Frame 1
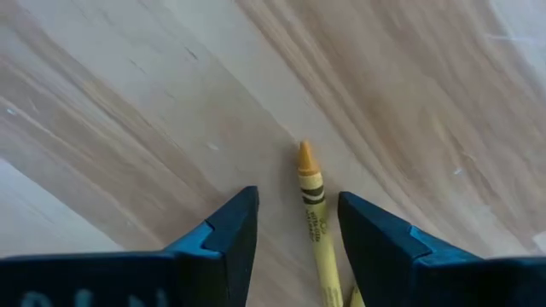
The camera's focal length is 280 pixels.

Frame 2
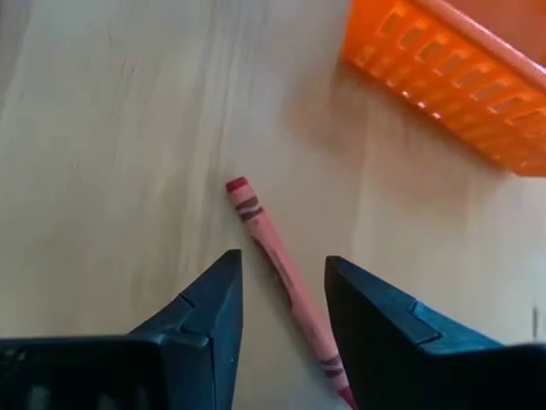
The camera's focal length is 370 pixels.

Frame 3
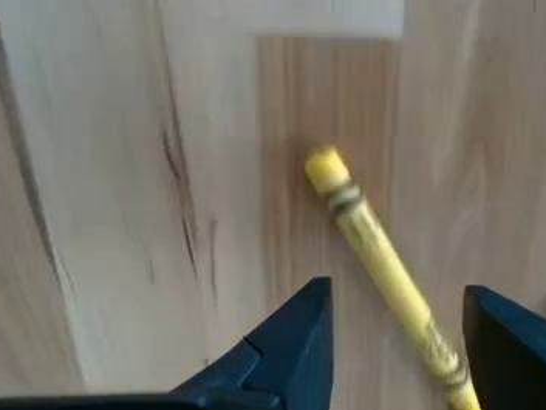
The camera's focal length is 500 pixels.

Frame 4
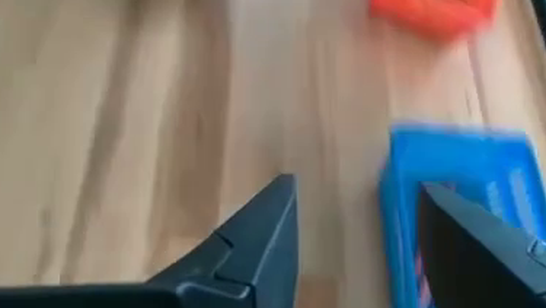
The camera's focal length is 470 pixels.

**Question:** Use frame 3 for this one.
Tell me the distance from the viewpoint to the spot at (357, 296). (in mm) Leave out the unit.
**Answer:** 133

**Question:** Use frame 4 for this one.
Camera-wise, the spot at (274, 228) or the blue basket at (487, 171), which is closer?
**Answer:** spot at (274, 228)

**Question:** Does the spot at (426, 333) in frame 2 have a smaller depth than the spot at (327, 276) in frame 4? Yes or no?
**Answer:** yes

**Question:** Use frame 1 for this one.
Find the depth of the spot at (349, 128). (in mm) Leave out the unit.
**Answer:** 102

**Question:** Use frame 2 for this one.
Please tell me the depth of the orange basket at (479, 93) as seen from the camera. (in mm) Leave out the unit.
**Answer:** 114

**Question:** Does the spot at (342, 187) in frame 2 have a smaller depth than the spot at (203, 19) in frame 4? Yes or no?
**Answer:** yes

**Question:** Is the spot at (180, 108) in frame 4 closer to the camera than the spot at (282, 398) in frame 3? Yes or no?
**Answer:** no

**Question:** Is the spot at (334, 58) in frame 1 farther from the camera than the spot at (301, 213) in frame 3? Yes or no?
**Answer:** no

